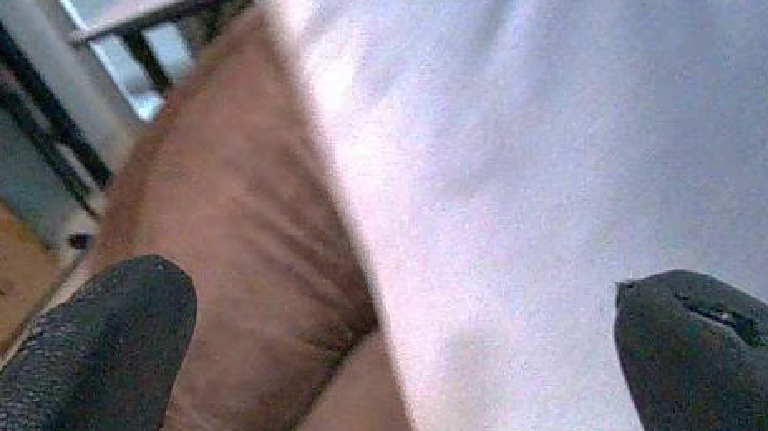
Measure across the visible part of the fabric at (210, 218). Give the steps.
Actual span: about 36.6 cm
Edge pixels: (166, 101), (290, 426)
Apparent span = sqrt((290 - 166)^2 + (426 - 101)^2) = 348 px
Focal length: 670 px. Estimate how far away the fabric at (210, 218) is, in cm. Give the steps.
Depth = focal length * actual span / apparent span = 670 * 36.6 / 348 = 70.5 cm
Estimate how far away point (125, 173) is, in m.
0.69
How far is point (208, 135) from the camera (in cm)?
67.8
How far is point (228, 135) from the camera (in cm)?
68.1
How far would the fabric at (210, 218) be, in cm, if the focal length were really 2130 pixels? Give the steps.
Depth = focal length * actual span / apparent span = 2130 * 36.6 / 348 = 224.0 cm
